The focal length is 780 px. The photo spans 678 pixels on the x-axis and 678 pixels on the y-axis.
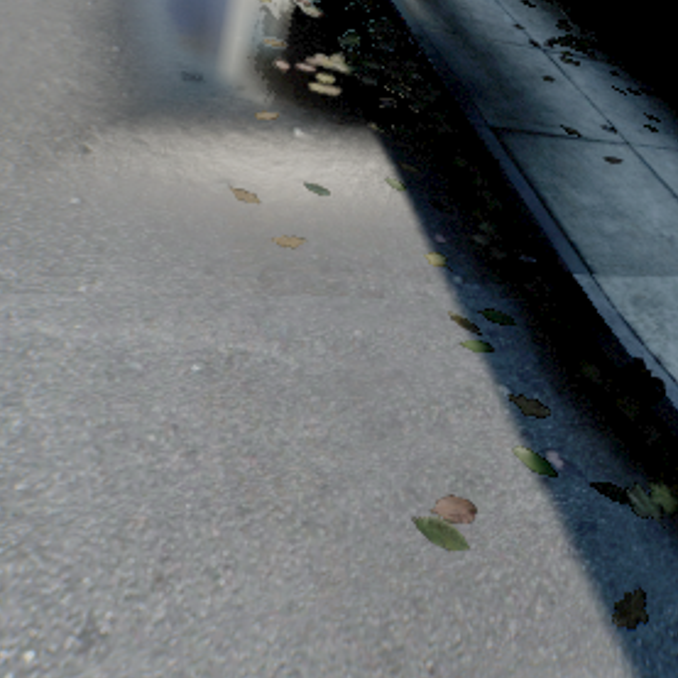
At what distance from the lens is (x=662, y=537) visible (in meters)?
3.47

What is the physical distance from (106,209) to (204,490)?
1818mm

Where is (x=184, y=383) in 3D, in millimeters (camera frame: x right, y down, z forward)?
(-618, 153, 3609)

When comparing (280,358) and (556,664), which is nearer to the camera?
(556,664)

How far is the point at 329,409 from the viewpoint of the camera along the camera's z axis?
3650 millimetres

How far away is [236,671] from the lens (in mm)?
2799

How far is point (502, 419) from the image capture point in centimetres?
381

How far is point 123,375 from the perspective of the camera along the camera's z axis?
3577mm

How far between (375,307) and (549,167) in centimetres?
210

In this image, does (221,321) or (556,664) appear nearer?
(556,664)

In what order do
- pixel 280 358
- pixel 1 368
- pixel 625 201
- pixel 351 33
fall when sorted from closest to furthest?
pixel 1 368 → pixel 280 358 → pixel 625 201 → pixel 351 33

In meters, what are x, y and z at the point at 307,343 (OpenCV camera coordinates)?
(-0.12, 0.00, 3.92)

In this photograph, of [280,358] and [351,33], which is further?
[351,33]

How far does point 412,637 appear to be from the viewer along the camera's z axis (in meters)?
2.97

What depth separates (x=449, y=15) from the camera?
7.46 meters

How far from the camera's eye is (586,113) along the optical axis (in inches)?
252

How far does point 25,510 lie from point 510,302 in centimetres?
259

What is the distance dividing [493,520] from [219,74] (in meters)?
3.92

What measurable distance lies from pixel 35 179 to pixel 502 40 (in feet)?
15.7

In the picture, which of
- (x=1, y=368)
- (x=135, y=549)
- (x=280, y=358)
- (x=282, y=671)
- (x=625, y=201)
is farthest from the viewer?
(x=625, y=201)

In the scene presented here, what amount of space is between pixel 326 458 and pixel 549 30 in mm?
6361

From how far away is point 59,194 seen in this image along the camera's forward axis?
437 centimetres

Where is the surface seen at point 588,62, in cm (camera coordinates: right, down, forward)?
(257, -286, 747)
